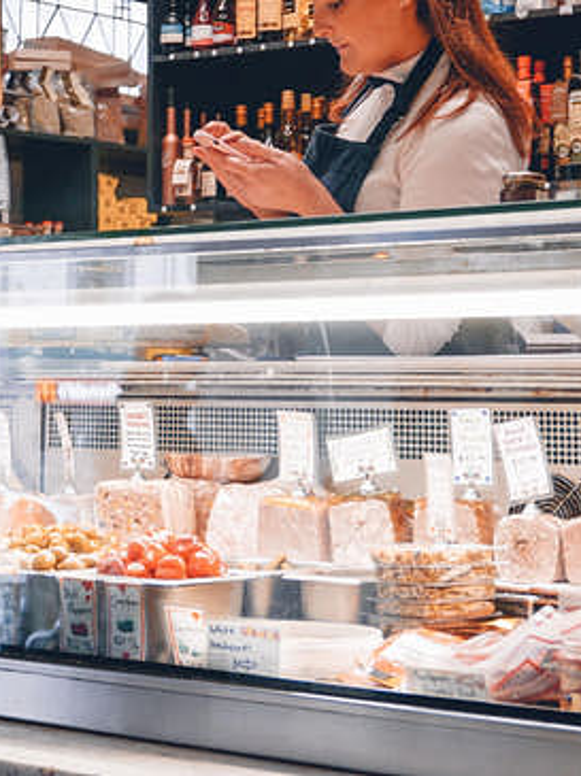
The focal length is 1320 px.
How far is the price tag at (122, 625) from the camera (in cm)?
181.9
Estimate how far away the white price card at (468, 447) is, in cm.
210.4
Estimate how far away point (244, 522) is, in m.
2.316
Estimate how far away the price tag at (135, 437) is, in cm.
235.5
